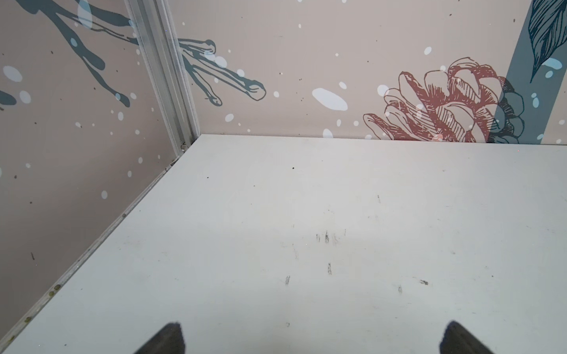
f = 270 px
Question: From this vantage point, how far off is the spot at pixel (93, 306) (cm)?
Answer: 24.0 centimeters

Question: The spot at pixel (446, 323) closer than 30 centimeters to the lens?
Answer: Yes

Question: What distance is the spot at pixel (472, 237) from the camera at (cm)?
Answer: 25.6 centimeters

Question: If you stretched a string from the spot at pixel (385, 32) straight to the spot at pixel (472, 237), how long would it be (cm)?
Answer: 30.1 centimeters

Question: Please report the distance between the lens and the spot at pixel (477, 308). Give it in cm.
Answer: 20.0 centimeters

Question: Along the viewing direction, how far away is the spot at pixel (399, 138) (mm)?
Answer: 468 millimeters

